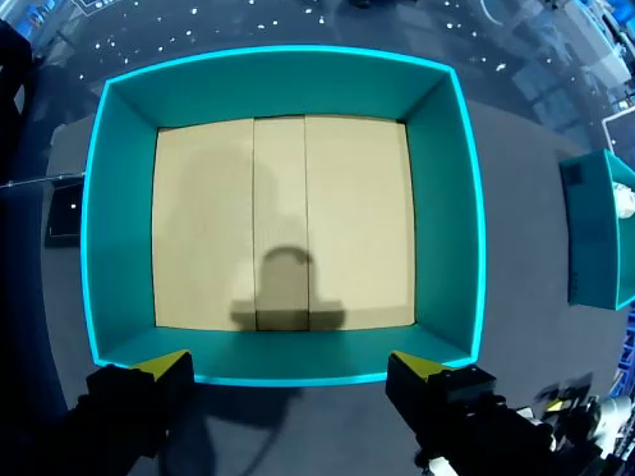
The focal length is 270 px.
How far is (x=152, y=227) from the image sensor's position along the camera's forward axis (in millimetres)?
317

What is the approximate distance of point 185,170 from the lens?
32.3 cm

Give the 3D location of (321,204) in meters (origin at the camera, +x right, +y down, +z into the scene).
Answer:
(0.005, -0.042, 0.337)

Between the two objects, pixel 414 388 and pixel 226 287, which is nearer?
pixel 414 388

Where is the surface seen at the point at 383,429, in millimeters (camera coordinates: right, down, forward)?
(107, 289, 331)

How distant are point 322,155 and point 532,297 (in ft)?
1.435

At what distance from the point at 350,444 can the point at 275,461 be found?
0.122 m

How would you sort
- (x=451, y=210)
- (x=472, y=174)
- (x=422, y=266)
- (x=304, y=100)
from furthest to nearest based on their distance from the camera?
(x=422, y=266) > (x=304, y=100) > (x=451, y=210) > (x=472, y=174)

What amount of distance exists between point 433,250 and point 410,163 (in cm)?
12.9

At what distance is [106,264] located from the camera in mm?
214

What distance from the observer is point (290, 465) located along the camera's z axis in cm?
31.4

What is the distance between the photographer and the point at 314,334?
0.311m

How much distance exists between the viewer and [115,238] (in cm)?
23.4

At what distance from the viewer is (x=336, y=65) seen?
0.772 feet

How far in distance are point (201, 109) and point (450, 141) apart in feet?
0.964

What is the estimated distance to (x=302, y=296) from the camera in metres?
0.328

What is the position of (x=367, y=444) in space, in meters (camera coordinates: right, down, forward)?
(0.084, 0.318, 0.327)

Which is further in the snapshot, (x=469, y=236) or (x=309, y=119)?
(x=309, y=119)

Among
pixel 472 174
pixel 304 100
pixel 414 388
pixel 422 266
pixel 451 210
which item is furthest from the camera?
pixel 422 266

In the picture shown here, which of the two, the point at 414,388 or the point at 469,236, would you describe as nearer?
the point at 414,388

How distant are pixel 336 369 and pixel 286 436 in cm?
21.7

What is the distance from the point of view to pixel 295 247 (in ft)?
1.087

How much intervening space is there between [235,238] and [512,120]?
53.8 cm
